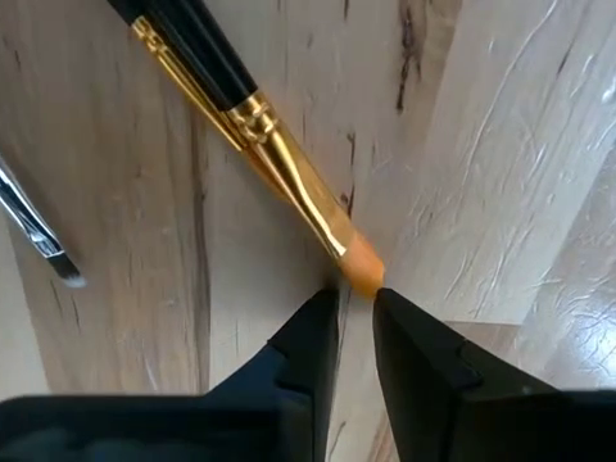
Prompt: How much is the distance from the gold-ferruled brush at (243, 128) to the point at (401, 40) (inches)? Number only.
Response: 1.2

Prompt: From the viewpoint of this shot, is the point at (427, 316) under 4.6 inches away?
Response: yes

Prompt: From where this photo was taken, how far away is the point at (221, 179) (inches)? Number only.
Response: 3.1

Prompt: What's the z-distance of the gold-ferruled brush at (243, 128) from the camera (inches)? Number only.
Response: 2.9

